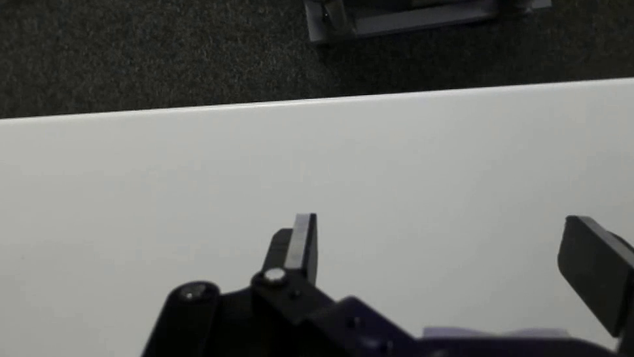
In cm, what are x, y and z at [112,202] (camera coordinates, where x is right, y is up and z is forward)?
(-14.7, -1.8, 36.1)

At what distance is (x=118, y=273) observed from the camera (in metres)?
0.369

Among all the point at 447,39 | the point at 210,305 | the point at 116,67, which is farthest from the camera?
the point at 116,67

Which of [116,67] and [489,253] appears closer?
[489,253]

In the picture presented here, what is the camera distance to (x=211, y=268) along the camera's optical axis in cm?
36.0

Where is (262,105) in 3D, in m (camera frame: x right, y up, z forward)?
(-0.037, 0.050, 0.336)

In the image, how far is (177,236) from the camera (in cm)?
36.0

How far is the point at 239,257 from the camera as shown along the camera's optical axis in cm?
35.5

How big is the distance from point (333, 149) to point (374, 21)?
3.241 ft

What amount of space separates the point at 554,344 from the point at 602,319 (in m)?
0.052

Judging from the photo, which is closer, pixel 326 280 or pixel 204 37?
pixel 326 280

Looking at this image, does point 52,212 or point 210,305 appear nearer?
point 210,305

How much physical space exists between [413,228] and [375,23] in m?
1.002

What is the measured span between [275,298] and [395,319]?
257 mm

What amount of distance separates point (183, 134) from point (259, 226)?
84mm

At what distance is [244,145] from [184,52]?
1.122 meters

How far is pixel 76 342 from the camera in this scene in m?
0.380

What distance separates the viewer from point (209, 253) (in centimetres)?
35.8

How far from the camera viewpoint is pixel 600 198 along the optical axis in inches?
12.50

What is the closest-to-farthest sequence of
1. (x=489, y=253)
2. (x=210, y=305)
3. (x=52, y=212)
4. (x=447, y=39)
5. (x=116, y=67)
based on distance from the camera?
(x=210, y=305)
(x=489, y=253)
(x=52, y=212)
(x=447, y=39)
(x=116, y=67)

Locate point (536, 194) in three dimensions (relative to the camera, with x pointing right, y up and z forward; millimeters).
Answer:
(152, -11, 322)

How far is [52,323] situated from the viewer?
38.0cm

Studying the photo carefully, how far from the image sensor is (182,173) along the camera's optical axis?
1.153 feet
